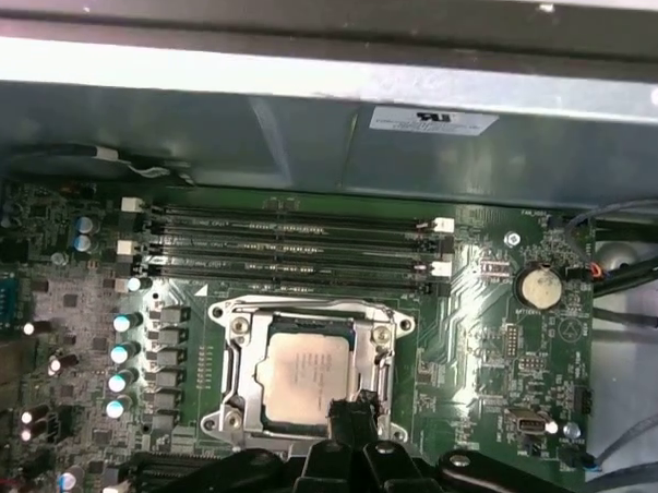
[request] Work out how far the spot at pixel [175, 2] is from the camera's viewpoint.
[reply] approximately 0.070 metres
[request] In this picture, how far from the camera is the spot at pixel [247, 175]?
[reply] approximately 0.199 metres
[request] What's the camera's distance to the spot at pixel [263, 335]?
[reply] approximately 0.211 metres
